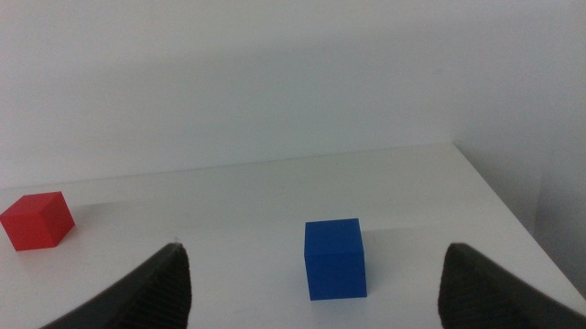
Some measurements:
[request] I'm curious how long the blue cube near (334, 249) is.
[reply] Probably 6.8 centimeters.
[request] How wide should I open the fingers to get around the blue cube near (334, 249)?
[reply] Best guess: 4.8 centimeters.
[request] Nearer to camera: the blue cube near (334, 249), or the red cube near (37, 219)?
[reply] The blue cube, by the look of it.
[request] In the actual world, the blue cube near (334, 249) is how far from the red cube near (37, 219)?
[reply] ~36.4 centimeters
